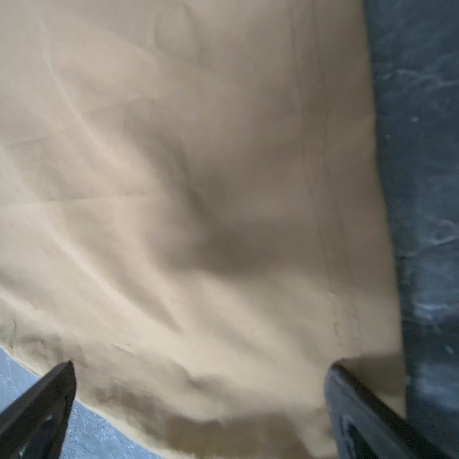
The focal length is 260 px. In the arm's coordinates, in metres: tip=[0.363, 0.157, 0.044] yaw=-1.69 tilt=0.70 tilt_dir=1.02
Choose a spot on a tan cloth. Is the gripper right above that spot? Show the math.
Tan cloth: pixel (166, 199)
Going straight down, the gripper lands at: (231, 343)
Offset right in the picture ≈ -0.029 m
Offset up in the picture ≈ 0.058 m
Picture right, in the arm's axes = (cos(yaw), sin(yaw)) = (cos(-1.69), sin(-1.69)) = (-0.119, -0.993)
Picture up, in the arm's axes = (-sin(yaw), cos(yaw)) = (0.993, -0.119)
Move = offset right × picture right + offset up × picture up = -0.029 × (-0.119, -0.993) + 0.058 × (0.993, -0.119) = (0.061, 0.022) m
New position = tip + move = (0.363, 0.157) + (0.061, 0.022) = (0.424, 0.179) m
Length of the move = √(0.061² + 0.022²) = 0.065 m
Lined up (within 0.02 m)? 0.065 ≥ 0.02, so no
